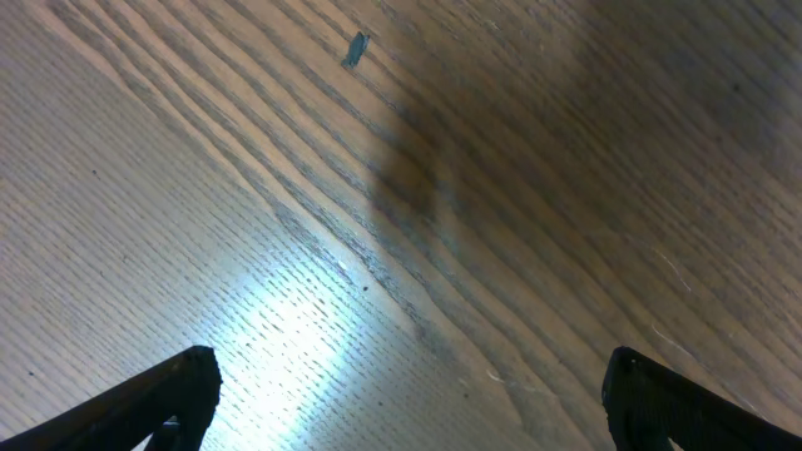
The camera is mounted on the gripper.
### How far must the end effector move forward until its tips are level with the small dark fleck at x=357, y=48? Round it.
0.11 m

### Would the tool's pointing direction hit within 0.028 m of the small dark fleck at x=357, y=48?
no

